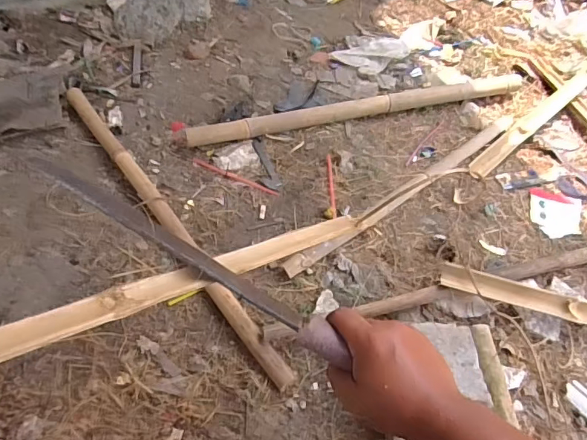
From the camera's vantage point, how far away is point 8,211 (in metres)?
0.99

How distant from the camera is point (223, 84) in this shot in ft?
4.24

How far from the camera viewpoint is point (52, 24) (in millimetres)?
1517

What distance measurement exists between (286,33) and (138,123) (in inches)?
22.53

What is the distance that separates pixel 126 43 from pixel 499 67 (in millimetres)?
1121

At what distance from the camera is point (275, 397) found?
31.46 inches

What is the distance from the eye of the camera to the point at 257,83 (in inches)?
51.26

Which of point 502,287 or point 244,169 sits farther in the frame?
point 244,169

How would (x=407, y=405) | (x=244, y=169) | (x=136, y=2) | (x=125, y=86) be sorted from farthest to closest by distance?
1. (x=136, y=2)
2. (x=125, y=86)
3. (x=244, y=169)
4. (x=407, y=405)

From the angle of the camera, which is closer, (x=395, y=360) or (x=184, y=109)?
(x=395, y=360)

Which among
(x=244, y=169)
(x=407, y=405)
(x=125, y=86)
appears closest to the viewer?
(x=407, y=405)

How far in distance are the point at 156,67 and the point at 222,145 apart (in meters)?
0.37

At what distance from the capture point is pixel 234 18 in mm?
1485

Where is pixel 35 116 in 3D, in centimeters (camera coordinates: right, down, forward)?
(-62.3, -24.9, 114.8)

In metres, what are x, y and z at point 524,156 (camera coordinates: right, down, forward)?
(0.576, -0.157, 1.184)

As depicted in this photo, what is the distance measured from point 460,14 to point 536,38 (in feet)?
0.84

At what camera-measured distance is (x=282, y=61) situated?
54.97 inches

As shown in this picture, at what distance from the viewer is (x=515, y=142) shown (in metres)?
1.18

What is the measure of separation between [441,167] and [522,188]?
18.9 cm

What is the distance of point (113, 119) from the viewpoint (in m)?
1.17

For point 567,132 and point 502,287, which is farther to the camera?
point 567,132

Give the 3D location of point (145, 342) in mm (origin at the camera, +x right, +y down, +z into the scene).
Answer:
(-262, 218, 843)

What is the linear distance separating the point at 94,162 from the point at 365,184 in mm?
626
